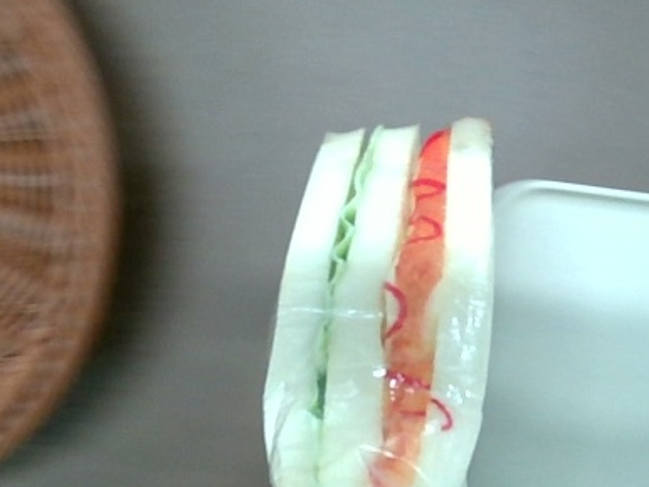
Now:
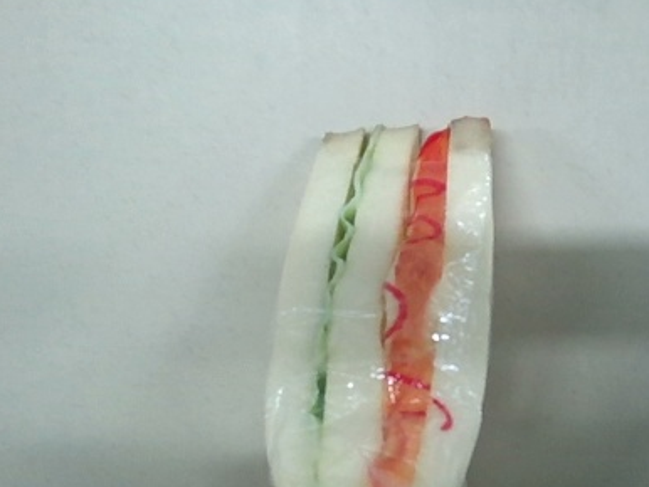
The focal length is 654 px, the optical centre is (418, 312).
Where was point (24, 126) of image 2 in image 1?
[585, 297]
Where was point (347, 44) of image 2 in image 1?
out of view
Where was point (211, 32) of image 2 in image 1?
out of view
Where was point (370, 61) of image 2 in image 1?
out of view
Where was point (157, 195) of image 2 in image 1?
out of view
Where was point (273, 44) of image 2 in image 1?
out of view
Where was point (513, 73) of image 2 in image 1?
out of view
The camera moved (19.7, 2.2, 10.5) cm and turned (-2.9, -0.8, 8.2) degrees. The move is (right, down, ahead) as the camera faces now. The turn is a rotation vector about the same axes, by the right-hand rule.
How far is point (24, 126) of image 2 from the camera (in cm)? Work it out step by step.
In image 1: (585, 297)
Lens distortion: small
Corrected for the turn = (585, 297) rotated by (2.9, 0.8, -8.2) degrees = (589, 239)
Disparity in x = 589 - 24 = 565 px
Pixels from centre = 589 - 418 = 171 px
Depth = (focal length * move right - pixels from centre * move ahead) / disparity = (654 * 19.7 - 171 * 10.5) / 565 = (12883.8 - 1795.5) / 565 = 11088.3 / 565 = 19.6 cm
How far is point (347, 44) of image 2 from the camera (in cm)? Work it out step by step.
In image 1: out of view, so can't triangulate
Depth ~ 18.6 cm
